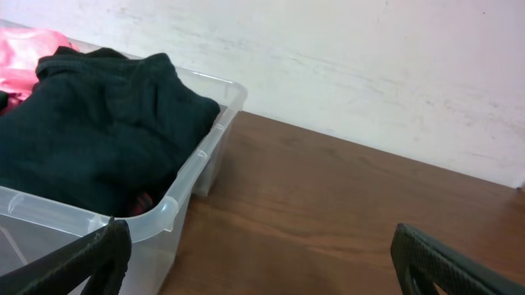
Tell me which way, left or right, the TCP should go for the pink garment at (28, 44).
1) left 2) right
1) left
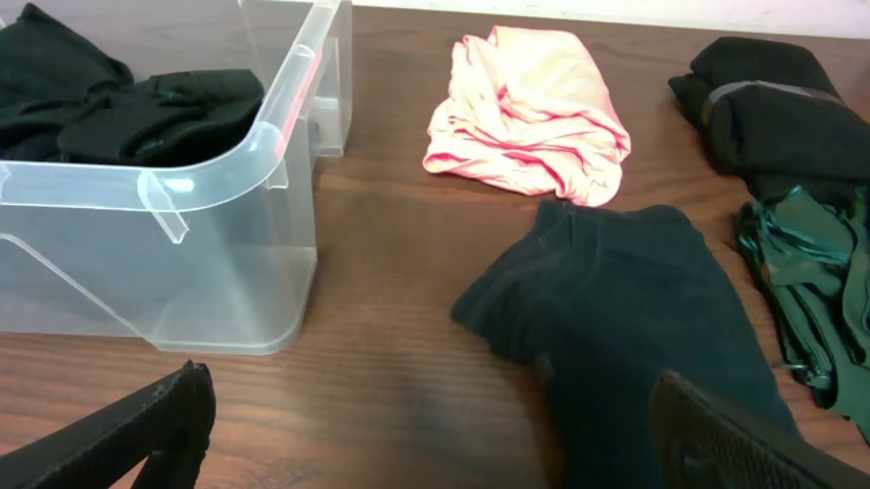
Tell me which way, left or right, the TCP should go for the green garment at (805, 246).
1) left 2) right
2) right
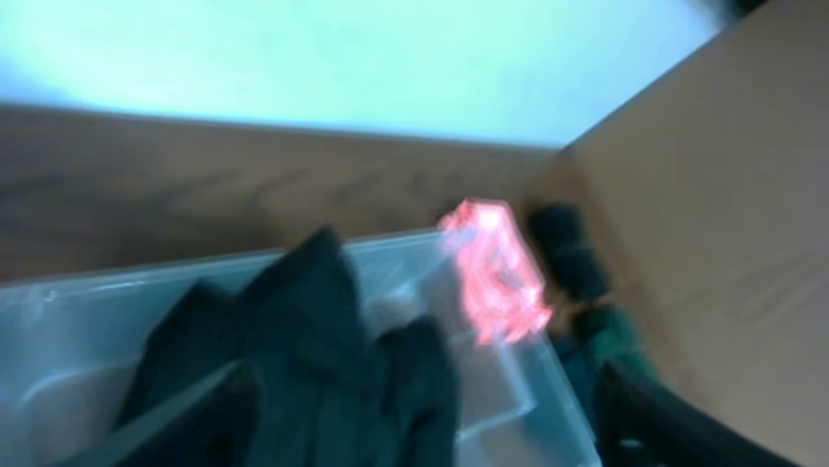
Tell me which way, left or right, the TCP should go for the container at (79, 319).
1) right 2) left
2) left
